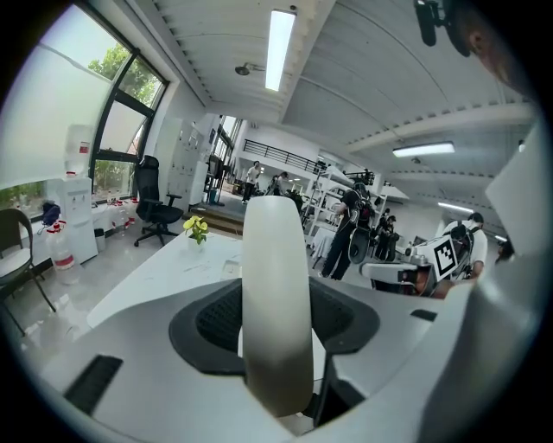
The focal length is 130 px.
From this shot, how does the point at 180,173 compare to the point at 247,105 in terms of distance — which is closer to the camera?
the point at 180,173

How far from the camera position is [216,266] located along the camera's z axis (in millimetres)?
491

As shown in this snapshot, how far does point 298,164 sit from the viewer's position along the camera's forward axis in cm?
463.9

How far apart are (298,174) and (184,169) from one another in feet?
12.393

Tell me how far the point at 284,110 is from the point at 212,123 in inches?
95.26

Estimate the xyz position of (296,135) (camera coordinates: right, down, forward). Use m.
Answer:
(0.534, -2.150, 2.985)

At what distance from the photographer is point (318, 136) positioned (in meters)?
2.976

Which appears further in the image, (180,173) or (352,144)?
(352,144)

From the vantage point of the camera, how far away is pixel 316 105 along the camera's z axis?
1899 millimetres

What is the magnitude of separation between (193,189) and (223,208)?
39.33 inches

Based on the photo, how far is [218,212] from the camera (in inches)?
120.37

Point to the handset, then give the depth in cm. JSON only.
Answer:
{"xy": [276, 304], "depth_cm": 7.6}

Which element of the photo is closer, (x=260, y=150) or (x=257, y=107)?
(x=257, y=107)

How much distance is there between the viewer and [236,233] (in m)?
2.626

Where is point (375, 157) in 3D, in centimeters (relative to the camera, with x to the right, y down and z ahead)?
(277.4, -173.0, 290.5)

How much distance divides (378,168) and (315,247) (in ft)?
11.323

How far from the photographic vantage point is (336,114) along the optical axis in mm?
1997

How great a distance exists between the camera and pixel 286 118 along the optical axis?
2646mm
